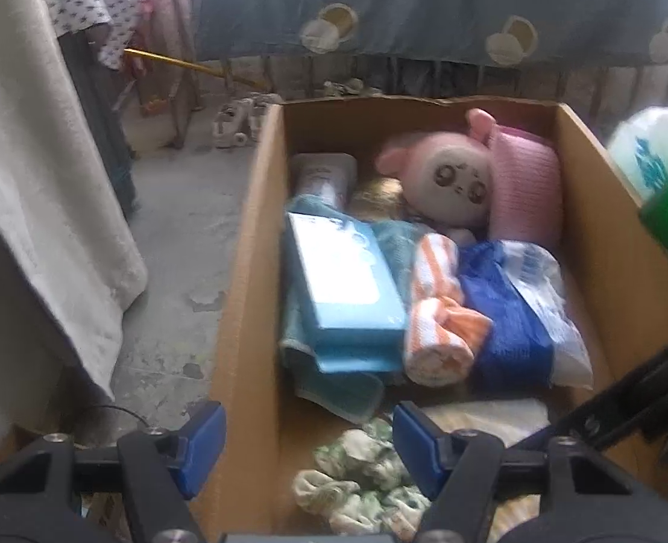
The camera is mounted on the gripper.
(1) In three-dimensional space, how far apart are point (281, 62) and point (475, 527)?
Solution: 170.7 cm
(2) For this photo, is point (365, 62) or point (650, 473) closer to the camera?
Solution: Point (650, 473)
(3) Is the gap between the camera and point (515, 267) smaller than 58 cm?
Solution: Yes
(4) Depth-wise, which is further back, point (295, 314) or point (210, 62)?
Solution: Point (210, 62)
